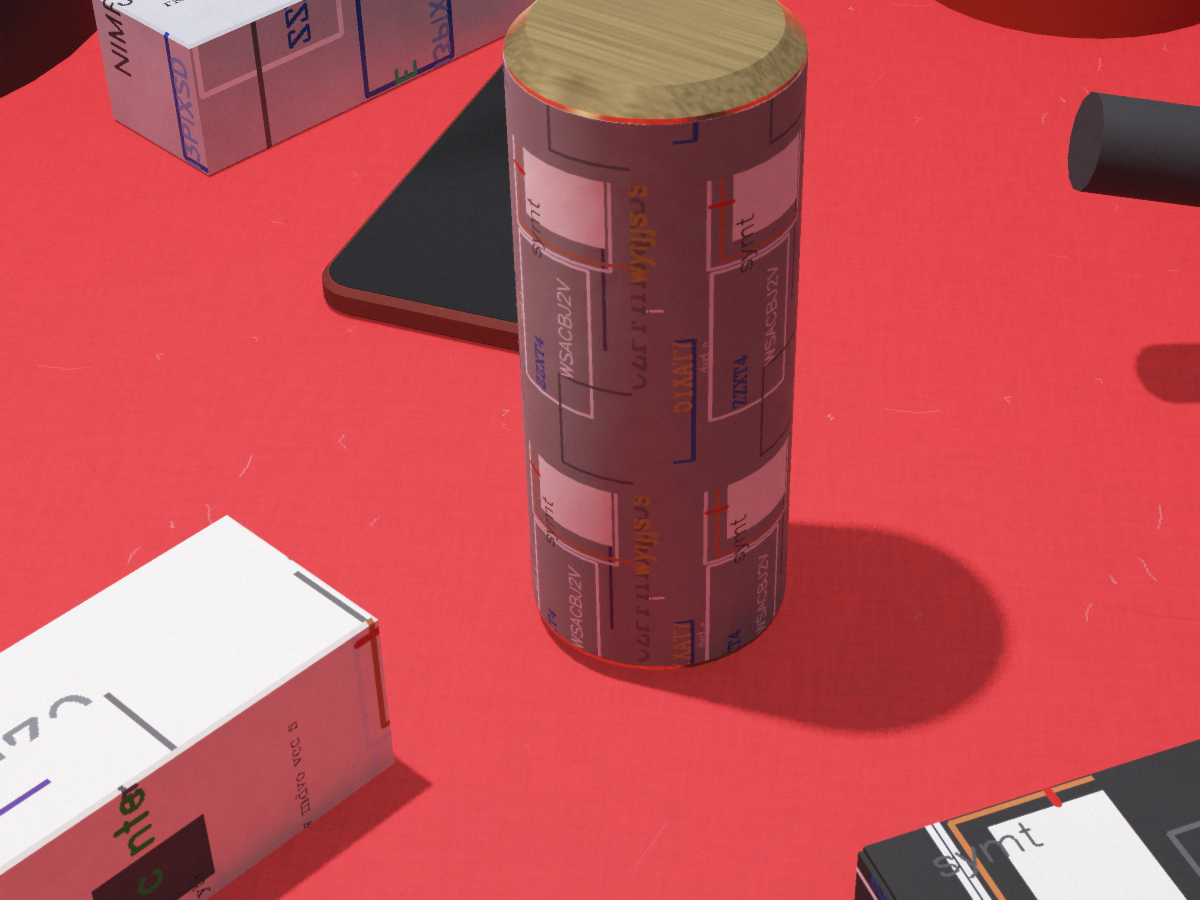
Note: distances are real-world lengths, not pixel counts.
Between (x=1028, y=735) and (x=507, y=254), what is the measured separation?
19.4 cm

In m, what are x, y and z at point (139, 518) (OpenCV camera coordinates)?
(-0.102, 0.015, 0.484)

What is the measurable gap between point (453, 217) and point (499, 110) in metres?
0.056

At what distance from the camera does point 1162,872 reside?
0.375 m

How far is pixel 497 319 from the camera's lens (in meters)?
0.527

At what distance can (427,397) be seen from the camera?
517 millimetres

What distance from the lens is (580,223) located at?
376 mm

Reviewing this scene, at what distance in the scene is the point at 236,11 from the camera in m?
0.587

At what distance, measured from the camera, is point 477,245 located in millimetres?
553

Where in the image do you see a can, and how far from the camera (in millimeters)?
(657, 315), 384 millimeters

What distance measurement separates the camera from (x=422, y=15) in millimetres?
628

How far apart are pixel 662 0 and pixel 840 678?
0.467 feet

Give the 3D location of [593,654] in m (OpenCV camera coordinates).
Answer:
(-0.001, 0.041, 0.440)

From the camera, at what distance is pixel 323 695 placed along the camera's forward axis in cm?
39.8

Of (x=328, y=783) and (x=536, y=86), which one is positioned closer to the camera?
(x=536, y=86)

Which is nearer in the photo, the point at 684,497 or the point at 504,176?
the point at 684,497

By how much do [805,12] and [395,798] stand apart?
1.096ft

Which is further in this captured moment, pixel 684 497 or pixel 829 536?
pixel 829 536
